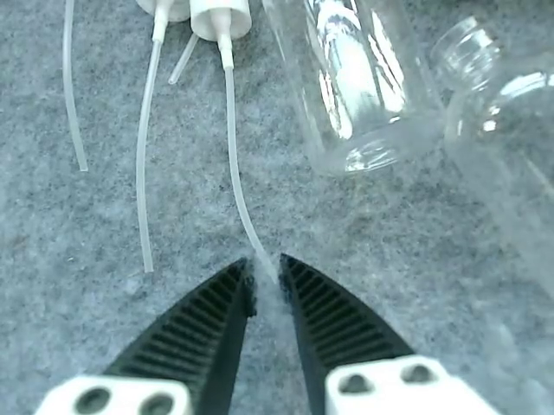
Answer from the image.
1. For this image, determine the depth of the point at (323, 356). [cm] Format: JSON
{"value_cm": 8.7}
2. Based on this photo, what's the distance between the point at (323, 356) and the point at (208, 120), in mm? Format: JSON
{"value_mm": 106}
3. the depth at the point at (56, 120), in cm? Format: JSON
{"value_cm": 17.5}
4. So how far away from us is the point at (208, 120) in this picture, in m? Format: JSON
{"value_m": 0.158}
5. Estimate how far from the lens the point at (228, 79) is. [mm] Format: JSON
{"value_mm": 159}
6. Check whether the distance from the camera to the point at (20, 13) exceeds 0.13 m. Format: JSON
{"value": true}
